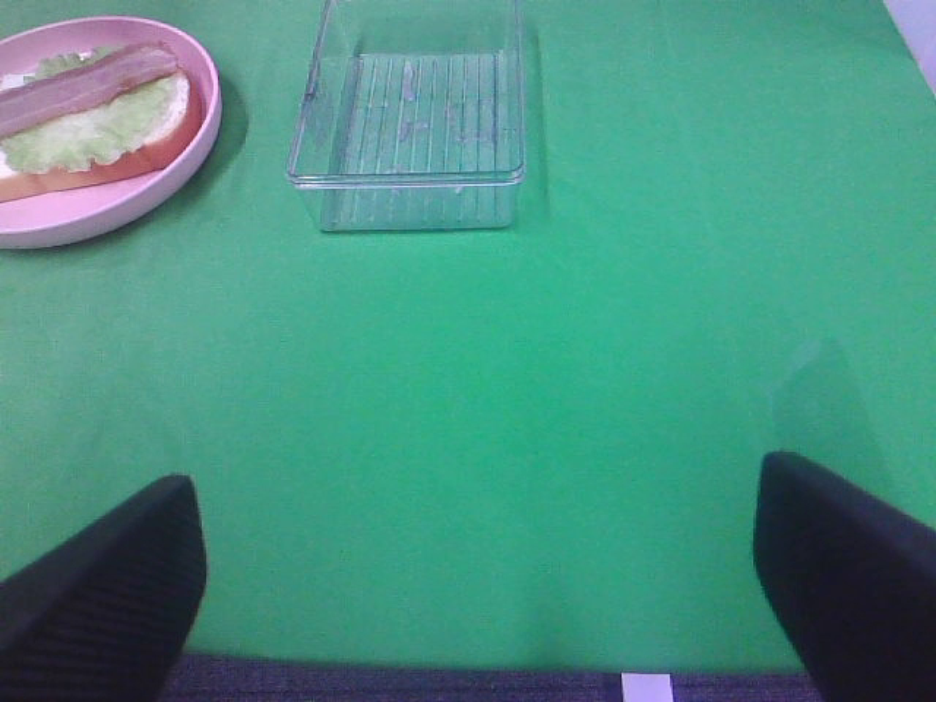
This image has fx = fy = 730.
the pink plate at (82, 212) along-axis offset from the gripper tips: 0.35 metres.
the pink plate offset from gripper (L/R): Left by 0.23 metres.
